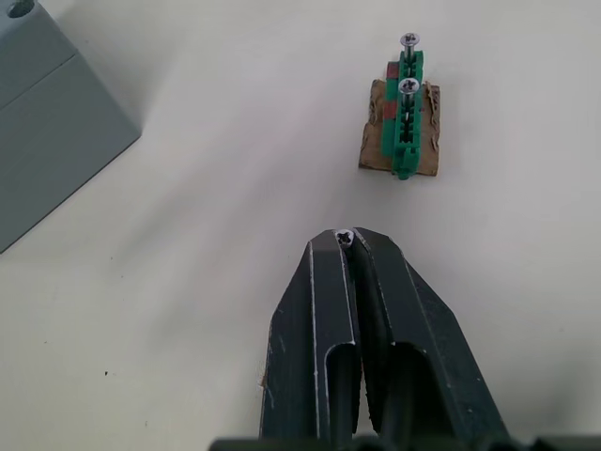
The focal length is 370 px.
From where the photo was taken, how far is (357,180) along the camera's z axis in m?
0.134

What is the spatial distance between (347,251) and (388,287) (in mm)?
24

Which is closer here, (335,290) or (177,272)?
(335,290)

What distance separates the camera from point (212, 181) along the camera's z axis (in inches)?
5.47

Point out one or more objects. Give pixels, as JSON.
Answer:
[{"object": "screw", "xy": [343, 237]}]

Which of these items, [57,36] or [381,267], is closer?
[381,267]

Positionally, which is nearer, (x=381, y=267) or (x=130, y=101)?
(x=381, y=267)

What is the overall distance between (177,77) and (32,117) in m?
0.064

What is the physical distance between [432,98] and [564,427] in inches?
4.38

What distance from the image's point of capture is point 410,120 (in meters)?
0.125

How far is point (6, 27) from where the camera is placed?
0.318 ft

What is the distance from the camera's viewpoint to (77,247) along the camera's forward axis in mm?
133

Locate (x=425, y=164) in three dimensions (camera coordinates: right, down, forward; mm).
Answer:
(43, -21, 130)

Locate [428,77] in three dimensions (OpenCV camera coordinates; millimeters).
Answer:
(52, -60, 150)

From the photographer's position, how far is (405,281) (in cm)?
7.0

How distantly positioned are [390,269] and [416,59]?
0.091 meters

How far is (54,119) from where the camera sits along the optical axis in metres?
0.119

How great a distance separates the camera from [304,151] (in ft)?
0.463
